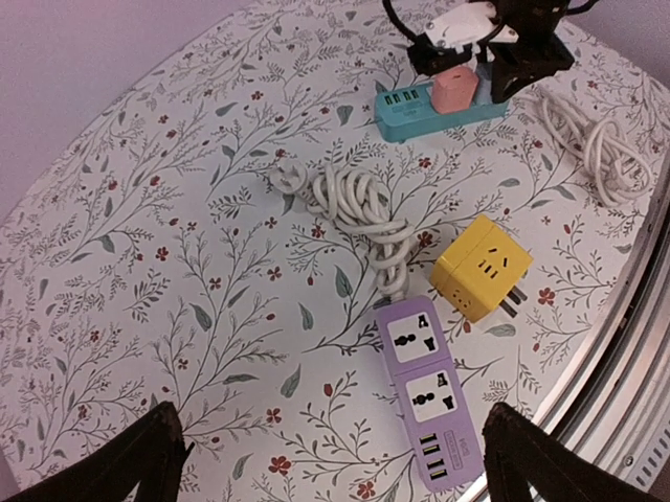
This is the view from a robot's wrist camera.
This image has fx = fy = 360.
### If the wrist camera were remounted upside down, on which side of the pink plug would the gripper show up in its photos, right or left? Format: JSON
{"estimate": "right"}

### If I rotate the picture 270 degrees clockwise, is the gripper above or below the pink plug? Format: JSON
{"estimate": "below"}

### Turned upside down, would this picture show the teal power strip on the gripper's left? Format: JSON
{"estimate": "yes"}

